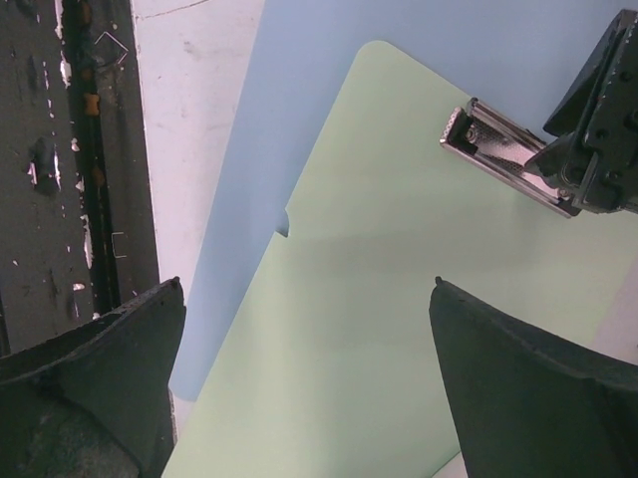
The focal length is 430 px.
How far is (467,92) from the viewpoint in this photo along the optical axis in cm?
22.7

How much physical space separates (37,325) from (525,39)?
284 millimetres

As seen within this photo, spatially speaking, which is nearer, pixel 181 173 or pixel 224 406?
pixel 181 173

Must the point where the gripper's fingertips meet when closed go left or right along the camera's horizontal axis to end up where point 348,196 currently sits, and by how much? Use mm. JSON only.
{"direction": "right", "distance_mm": 20}

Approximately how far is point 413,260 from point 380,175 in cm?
5.1

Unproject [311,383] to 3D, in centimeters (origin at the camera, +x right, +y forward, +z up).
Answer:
(-0.4, 23.7, -8.0)

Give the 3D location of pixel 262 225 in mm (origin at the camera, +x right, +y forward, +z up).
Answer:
(-28, 214, 7)

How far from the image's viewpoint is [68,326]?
7.80 inches

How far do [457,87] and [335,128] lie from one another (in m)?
0.070

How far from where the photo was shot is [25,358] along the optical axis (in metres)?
0.080

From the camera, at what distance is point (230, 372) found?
0.738 ft

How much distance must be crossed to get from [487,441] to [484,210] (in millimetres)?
165

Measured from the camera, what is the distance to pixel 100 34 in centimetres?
18.4

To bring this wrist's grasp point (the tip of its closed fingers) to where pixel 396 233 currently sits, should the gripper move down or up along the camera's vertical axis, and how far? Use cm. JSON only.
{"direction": "up", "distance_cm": 2.0}

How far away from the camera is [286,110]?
0.676 ft

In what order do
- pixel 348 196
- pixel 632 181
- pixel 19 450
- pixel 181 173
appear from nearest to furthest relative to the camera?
1. pixel 19 450
2. pixel 632 181
3. pixel 181 173
4. pixel 348 196

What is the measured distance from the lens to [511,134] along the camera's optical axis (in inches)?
9.30

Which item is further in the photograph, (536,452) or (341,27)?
(341,27)

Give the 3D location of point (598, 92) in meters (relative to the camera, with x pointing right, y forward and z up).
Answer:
(0.101, 0.155, 0.053)

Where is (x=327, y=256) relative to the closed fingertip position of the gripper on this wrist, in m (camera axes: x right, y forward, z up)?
(0.009, 0.076, 0.008)

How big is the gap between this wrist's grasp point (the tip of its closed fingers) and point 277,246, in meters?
0.072

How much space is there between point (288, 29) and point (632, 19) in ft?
0.445

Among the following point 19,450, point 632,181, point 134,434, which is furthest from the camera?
point 632,181

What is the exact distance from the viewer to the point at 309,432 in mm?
243

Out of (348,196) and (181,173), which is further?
(348,196)

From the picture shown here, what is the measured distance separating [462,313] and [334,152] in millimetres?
120

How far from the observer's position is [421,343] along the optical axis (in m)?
0.249
